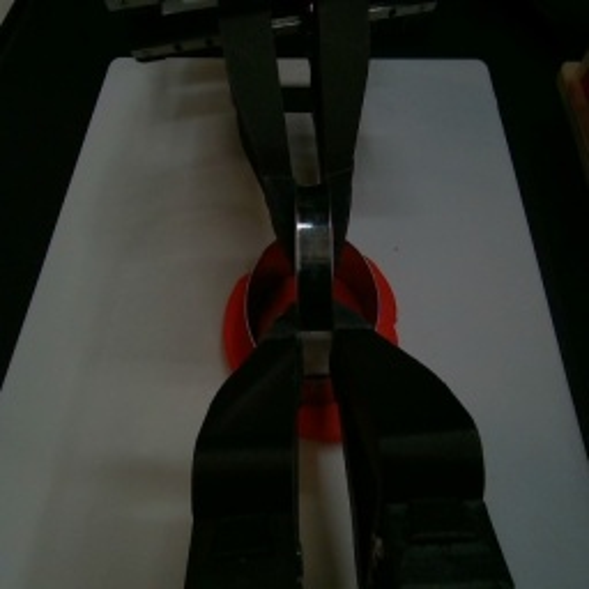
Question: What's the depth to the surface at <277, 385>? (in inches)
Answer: 3.7 inches, roughly.

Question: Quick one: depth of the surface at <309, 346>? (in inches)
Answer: About 4.9 inches.

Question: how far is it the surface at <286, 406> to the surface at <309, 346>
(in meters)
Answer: It's about 0.039 meters.

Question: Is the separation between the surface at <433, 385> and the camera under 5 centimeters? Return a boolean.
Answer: False

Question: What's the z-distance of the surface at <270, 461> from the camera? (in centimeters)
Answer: The camera is 7.1 centimeters from the surface at <270, 461>.

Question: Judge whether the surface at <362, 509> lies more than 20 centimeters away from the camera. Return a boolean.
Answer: False

